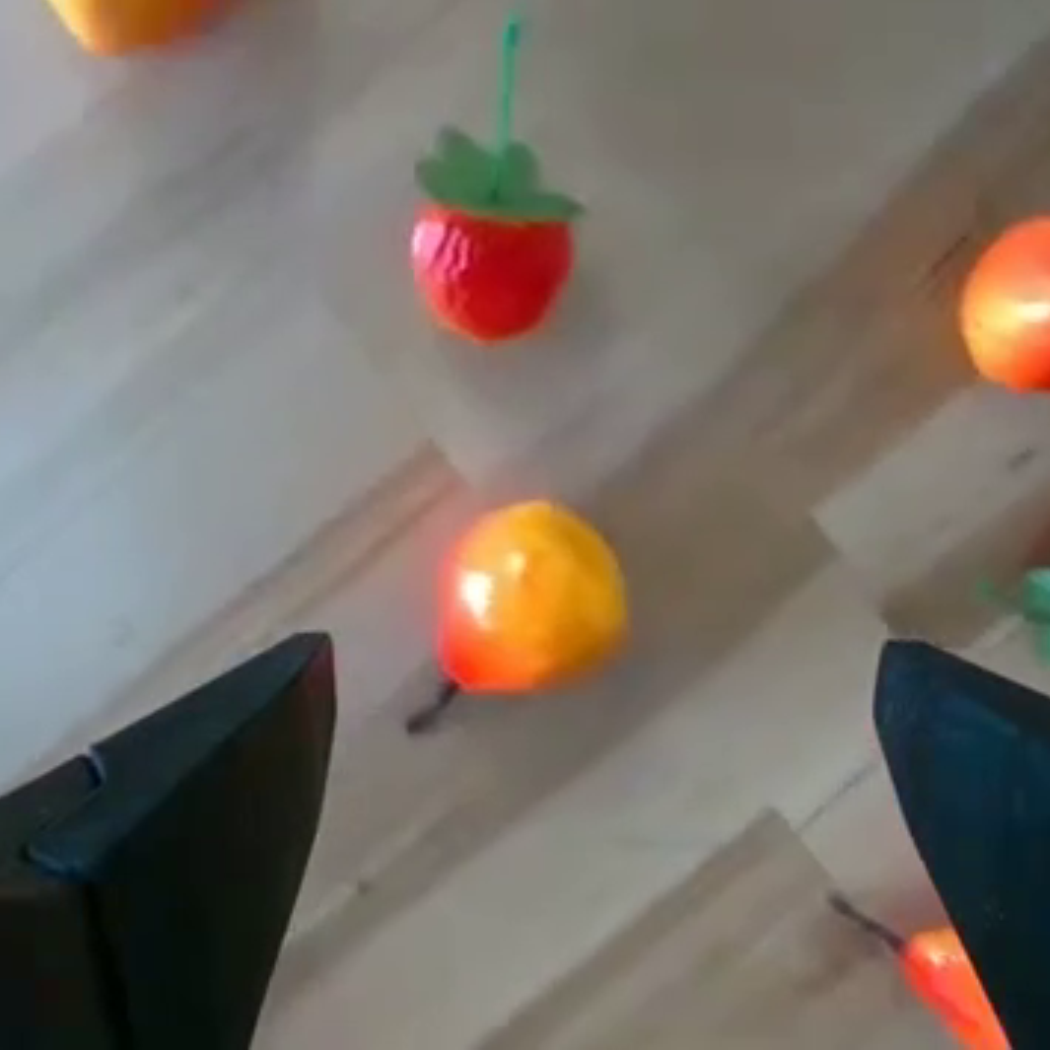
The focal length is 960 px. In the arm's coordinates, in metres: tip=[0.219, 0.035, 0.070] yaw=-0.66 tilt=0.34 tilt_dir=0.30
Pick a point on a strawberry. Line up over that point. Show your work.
Strawberry: at (492, 258)
Spot straight below the gripper: (526, 628)
Offset right in the image ≈ -0.004 m
Offset up in the image ≈ 0.059 m
Image right, in the arm's axes = (cos(yaw), sin(yaw)) = (cos(-0.66), sin(-0.66)) = (0.790, -0.613)
Image up, in the arm's axes = (-sin(yaw), cos(yaw)) = (0.613, 0.790)
Move = offset right × image right + offset up × image up = -0.004 × (0.790, -0.613) + 0.059 × (0.613, 0.790) = (0.033, 0.049) m
New position = tip + move = (0.219, 0.035) + (0.033, 0.049) = (0.252, 0.084) m
Length of the move = √(0.033² + 0.049²) = 0.059 m
Lined up before moving (within 0.02 m)? 0.059 ≥ 0.02, so no
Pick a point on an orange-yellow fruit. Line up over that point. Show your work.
Orange-yellow fruit: at (527, 595)
Spot straight below the gripper: (526, 628)
Offset right in the image ≈ 0.001 m
Offset up in the image ≈ 0.006 m
Image right, in the arm's axes = (cos(yaw), sin(yaw)) = (cos(-0.66), sin(-0.66)) = (0.790, -0.613)
Image up, in the arm's axes = (-sin(yaw), cos(yaw)) = (0.613, 0.790)
Move = offset right × image right + offset up × image up = 0.001 × (0.790, -0.613) + 0.006 × (0.613, 0.790) = (0.004, 0.004) m
New position = tip + move = (0.219, 0.035) + (0.004, 0.004) = (0.223, 0.039) m
Length of the move = √(0.004² + 0.004²) = 0.006 m
Lined up before moving (within 0.02 m)? 0.006 < 0.02, so yes
